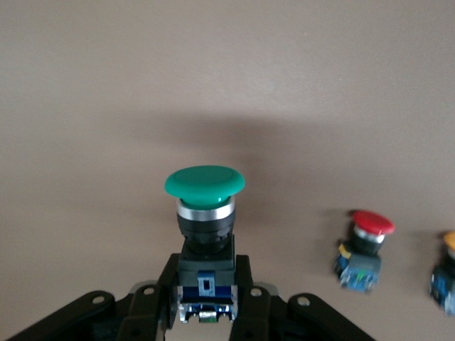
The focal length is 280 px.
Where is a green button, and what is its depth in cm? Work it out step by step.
Location: (205, 183)
Opposite edges: (164, 186), (244, 186)
Size in the image = 244 − 164 = 80 px
Actual size ≈ 4.0 cm
Depth = focal length × actual size ÷ size in the image = 280 × 4.0 ÷ 80 = 14.0 cm
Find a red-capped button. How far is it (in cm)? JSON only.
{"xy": [365, 245], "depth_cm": 26.7}
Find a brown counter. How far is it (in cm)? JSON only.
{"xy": [106, 92], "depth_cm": 27.4}
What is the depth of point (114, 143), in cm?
28.6
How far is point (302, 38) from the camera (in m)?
0.250
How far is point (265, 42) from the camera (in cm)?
25.3
